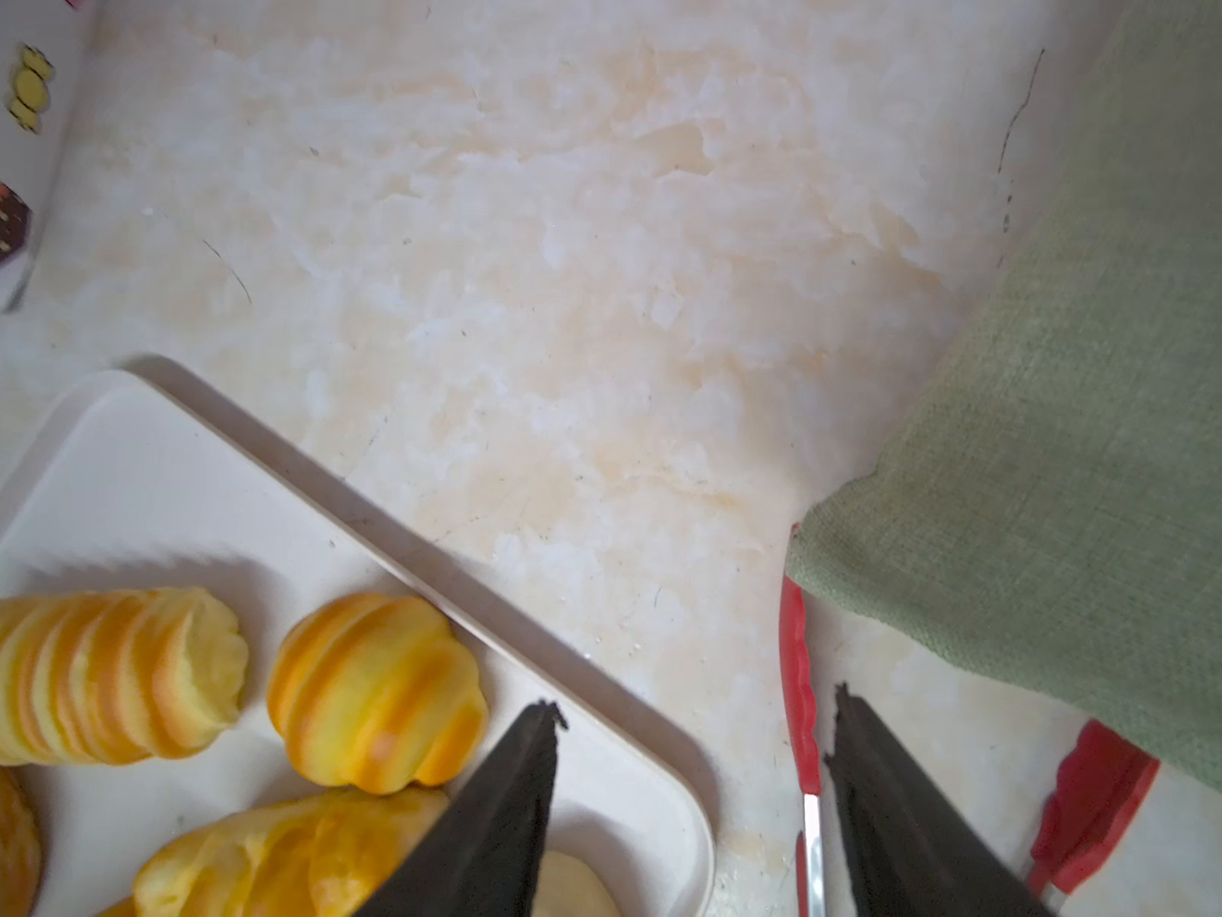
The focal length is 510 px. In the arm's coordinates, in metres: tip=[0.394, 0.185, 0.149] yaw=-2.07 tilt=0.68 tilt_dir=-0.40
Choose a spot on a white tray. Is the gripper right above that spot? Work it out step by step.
White tray: pixel (130, 501)
Going straight down, the gripper lands at: (715, 642)
Offset right in the picture: about -0.295 m
Offset up in the picture: about 0.058 m
Picture right, in the arm's axes = (cos(yaw), sin(yaw)) = (cos(-2.07), sin(-2.07)) = (-0.479, -0.878)
Picture up, in the arm's axes = (-sin(yaw), cos(yaw)) = (0.878, -0.479)
Move = offset right * picture right + offset up * picture up = -0.295 * (-0.479, -0.878) + 0.058 * (0.878, -0.479) = (0.192, 0.231) m
Goal = tip + move = (0.394, 0.185) + (0.192, 0.231) = (0.586, 0.416) m
Distance to move = sqrt(0.192^2 + 0.231^2) = 0.300 m
Lined up (within 0.02 m)? 0.300 >= 0.02, so no
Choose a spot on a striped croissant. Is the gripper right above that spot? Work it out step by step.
Striped croissant: pixel (95, 676)
Going straight down, the gripper lands at: (715, 642)
Offset right in the picture: about -0.242 m
Offset up in the picture: about -0.011 m
Picture right, in the arm's axes = (cos(yaw), sin(yaw)) = (cos(-2.07), sin(-2.07)) = (-0.479, -0.878)
Picture up, in the arm's axes = (-sin(yaw), cos(yaw)) = (0.878, -0.479)
Move = offset right * picture right + offset up * picture up = -0.242 * (-0.479, -0.878) + (-0.011) * (0.878, -0.479) = (0.106, 0.218) m
Goal = tip + move = (0.394, 0.185) + (0.106, 0.218) = (0.500, 0.403) m
Distance to move = sqrt(0.106^2 + 0.218^2) = 0.242 m
Lined up (within 0.02 m)? 0.242 >= 0.02, so no
